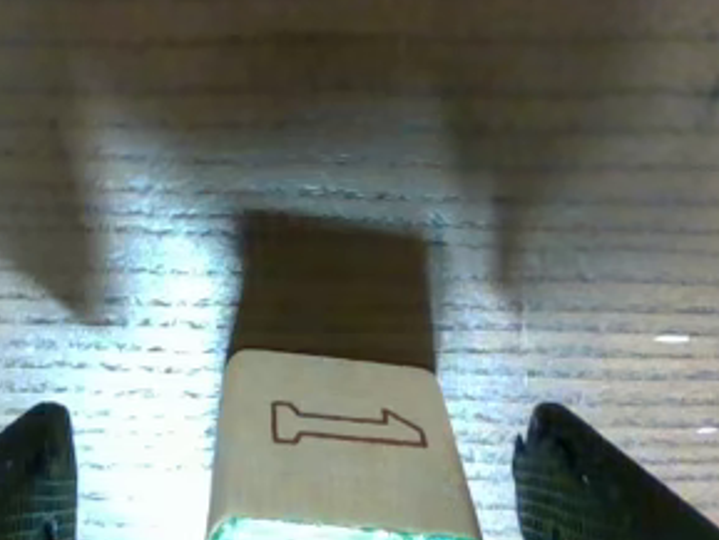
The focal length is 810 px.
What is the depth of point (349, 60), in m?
0.098
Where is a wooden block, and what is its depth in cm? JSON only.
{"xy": [342, 526], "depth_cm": 8.6}
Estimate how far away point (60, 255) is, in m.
0.106
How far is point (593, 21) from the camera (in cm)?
9.6
